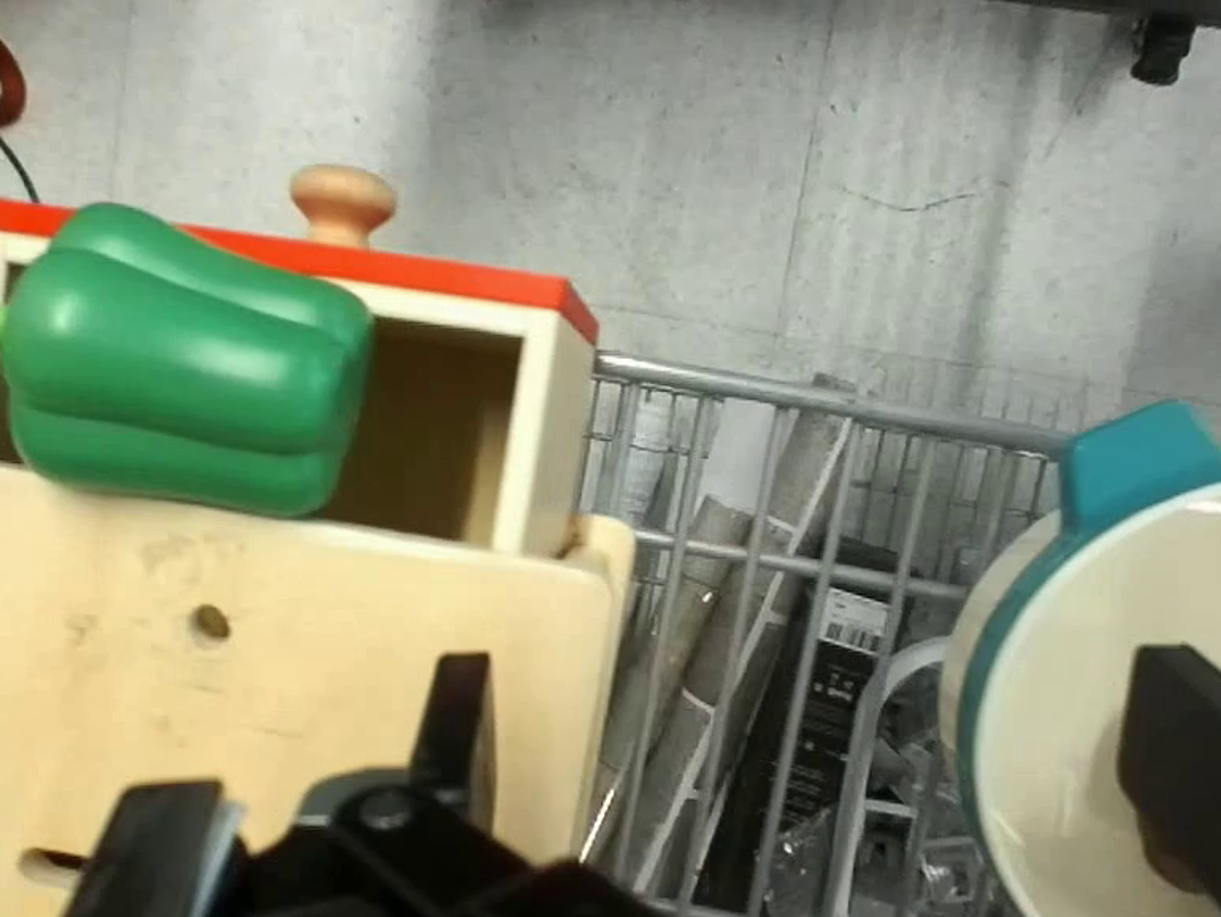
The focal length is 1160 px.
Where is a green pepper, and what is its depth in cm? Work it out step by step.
Position in the image: (181, 351)
Opposite edges: (110, 491), (205, 243)
Size in pixels = sqrt((205 - 110)^2 + (491 - 243)^2) = 266 px
Actual size: about 4.5 cm
Depth = focal length * actual size / size in pixels = 1160 * 4.5 / 266 = 19.6 cm
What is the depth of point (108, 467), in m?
0.197
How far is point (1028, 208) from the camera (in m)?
0.957
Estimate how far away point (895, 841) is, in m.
0.796
